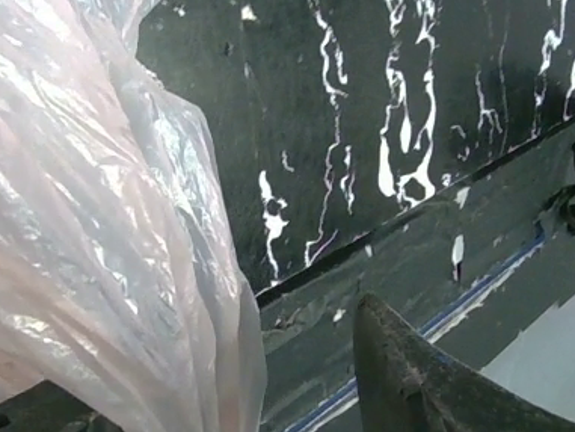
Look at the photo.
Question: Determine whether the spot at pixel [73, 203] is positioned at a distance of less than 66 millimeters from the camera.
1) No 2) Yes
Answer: 1

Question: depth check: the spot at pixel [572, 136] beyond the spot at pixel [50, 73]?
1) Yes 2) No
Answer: 1

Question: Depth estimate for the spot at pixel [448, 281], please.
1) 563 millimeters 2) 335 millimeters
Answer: 2

